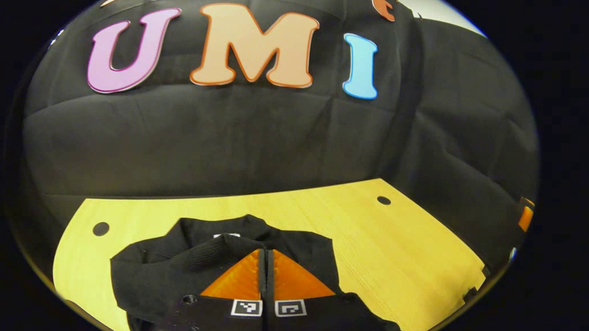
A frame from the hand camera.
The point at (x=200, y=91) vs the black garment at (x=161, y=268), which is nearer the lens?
That would be the black garment at (x=161, y=268).

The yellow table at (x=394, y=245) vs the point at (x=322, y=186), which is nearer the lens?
That would be the yellow table at (x=394, y=245).

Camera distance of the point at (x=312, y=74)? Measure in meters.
I'd say 0.441 m.

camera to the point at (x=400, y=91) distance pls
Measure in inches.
Approximately 21.9 in.

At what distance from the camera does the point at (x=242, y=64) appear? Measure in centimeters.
36.0 cm or so.

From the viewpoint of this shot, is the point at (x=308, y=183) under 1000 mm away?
Yes

